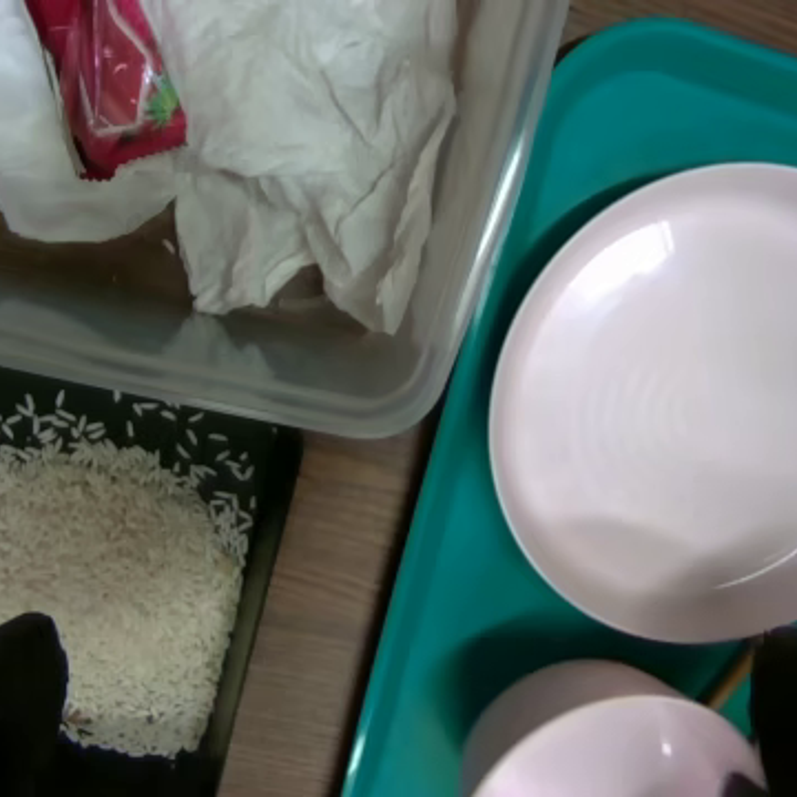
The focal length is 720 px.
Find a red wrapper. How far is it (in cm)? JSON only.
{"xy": [127, 120], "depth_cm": 21.8}
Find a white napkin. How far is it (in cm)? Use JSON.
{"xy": [313, 85], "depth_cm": 22.6}
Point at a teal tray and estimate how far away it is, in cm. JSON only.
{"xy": [671, 98], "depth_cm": 26.7}
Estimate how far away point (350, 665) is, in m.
0.301
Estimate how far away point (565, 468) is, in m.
0.289
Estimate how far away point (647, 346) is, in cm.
28.3
